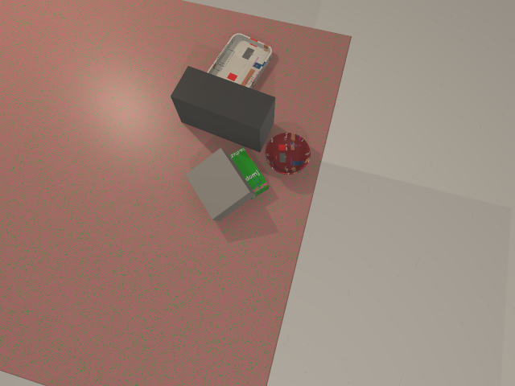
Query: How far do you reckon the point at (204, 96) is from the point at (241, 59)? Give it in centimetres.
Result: About 18 cm
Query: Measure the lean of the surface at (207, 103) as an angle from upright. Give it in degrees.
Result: About 90°
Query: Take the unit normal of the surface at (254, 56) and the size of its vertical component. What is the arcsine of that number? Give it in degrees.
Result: About 90°
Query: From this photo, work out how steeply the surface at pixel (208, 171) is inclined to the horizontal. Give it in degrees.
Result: About 18°
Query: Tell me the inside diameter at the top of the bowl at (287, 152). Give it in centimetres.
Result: About 8 cm
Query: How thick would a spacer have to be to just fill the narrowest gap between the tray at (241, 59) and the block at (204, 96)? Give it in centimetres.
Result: About 2 cm
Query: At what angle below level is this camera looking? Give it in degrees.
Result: About 72°
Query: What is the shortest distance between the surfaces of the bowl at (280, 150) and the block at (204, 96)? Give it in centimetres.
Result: About 1 cm
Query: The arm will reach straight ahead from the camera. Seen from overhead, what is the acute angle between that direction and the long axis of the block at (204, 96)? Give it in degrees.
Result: About 65°
